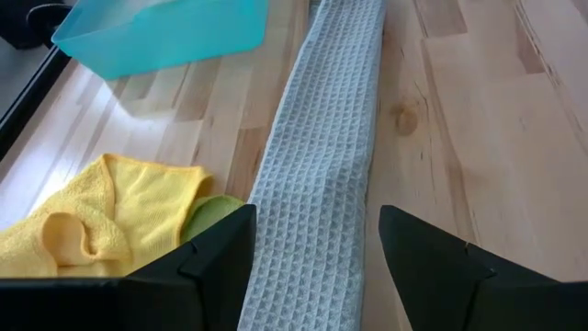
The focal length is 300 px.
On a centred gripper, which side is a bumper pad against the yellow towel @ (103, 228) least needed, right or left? Right
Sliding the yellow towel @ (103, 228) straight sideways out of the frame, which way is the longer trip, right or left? Right
